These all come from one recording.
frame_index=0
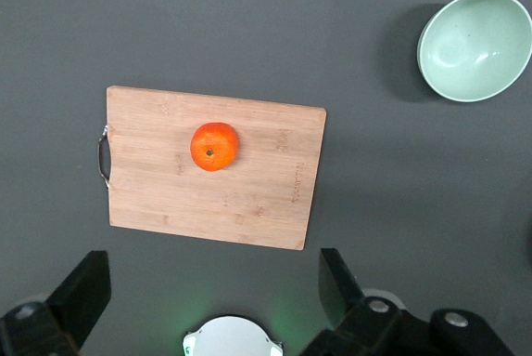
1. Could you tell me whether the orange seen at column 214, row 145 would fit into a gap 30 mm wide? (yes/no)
No.
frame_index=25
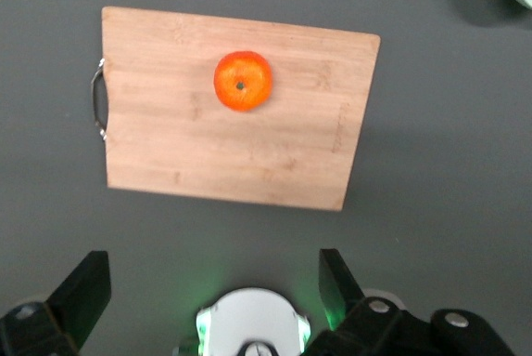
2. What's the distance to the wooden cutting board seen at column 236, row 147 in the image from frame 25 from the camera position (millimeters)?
475 mm.
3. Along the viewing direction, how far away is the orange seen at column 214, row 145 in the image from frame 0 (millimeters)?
496 mm.
